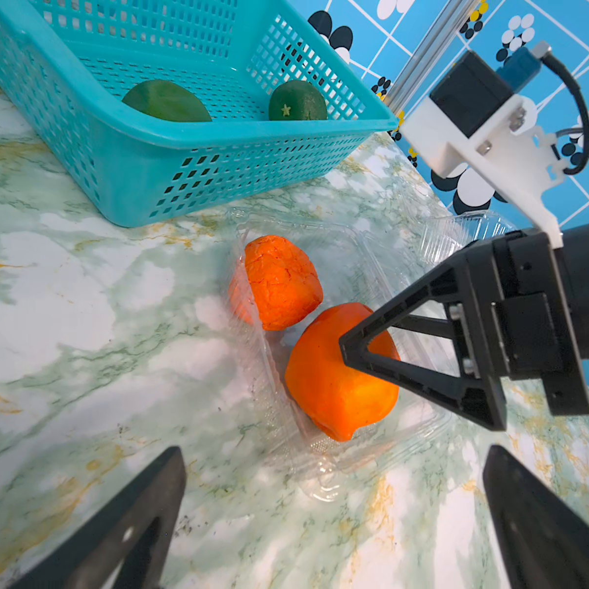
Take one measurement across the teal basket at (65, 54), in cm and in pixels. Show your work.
True size ~ 34.9 cm
Edges: (22, 113), (390, 113)
Apparent size = 390 - 22 = 368 px
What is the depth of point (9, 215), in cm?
19.4
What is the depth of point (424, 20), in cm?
68.1
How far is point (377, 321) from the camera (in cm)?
16.7
